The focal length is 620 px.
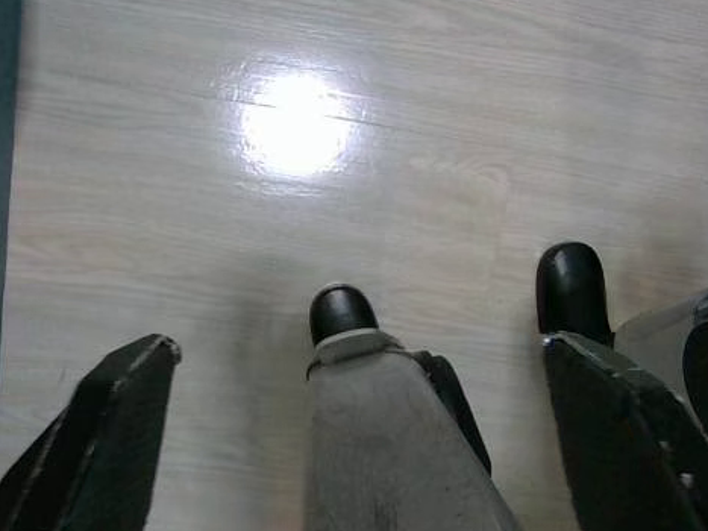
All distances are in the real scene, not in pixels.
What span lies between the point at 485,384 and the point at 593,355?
2.045ft

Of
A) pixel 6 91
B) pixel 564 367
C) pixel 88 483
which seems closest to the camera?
pixel 88 483

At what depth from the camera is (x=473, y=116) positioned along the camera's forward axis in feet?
2.225

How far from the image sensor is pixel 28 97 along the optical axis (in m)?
0.637

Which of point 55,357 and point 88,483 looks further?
point 55,357

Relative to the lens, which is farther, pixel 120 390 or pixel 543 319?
pixel 543 319

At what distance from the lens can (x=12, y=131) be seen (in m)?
0.644

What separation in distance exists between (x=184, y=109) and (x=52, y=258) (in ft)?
0.697

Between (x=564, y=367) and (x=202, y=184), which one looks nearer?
(x=564, y=367)

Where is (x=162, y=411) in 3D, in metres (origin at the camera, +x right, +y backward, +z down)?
(-0.033, -0.104, 0.025)

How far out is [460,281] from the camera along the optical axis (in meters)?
0.691

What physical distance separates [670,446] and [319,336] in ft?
1.930

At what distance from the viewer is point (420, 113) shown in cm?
67.3

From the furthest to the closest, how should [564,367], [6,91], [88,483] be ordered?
1. [6,91]
2. [564,367]
3. [88,483]

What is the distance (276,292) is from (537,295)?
0.289m

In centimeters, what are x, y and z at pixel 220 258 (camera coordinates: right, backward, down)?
(-14.5, -66.5, -0.7)

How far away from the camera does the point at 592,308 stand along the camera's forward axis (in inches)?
26.59

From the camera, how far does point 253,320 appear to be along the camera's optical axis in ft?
2.210

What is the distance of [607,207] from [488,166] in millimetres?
140

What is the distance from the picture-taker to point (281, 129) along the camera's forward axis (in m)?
0.663

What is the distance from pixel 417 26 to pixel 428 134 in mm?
112

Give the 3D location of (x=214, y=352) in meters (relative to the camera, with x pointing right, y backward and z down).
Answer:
(-0.154, -0.670, 0.096)

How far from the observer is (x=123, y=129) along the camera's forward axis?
2.124 ft
